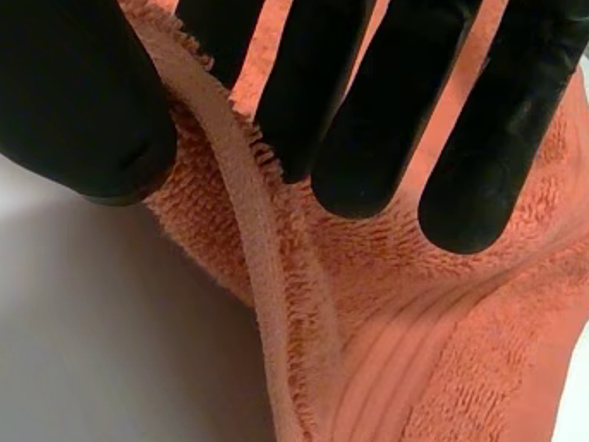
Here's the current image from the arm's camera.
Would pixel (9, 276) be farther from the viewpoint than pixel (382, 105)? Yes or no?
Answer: yes
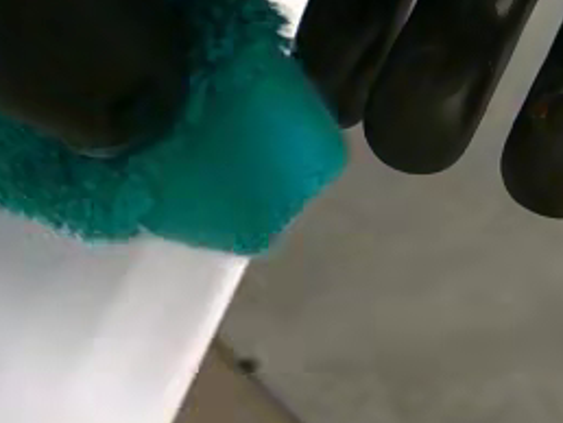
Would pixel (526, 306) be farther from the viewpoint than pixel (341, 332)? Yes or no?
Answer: no
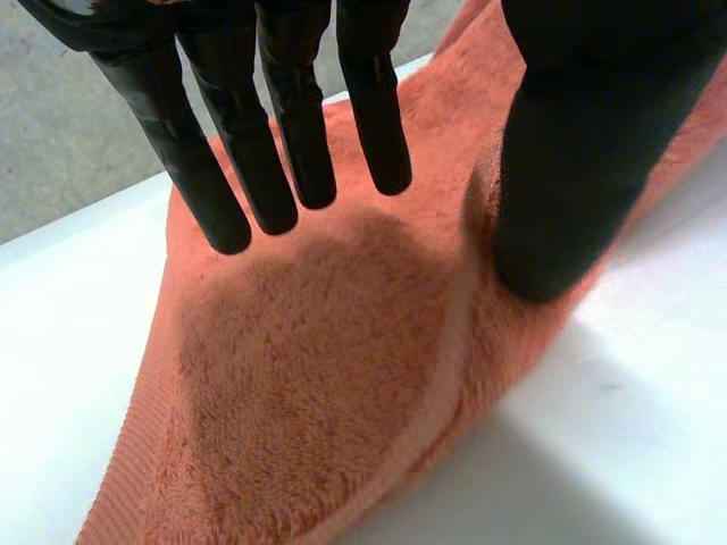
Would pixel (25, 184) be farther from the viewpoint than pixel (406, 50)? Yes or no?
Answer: no
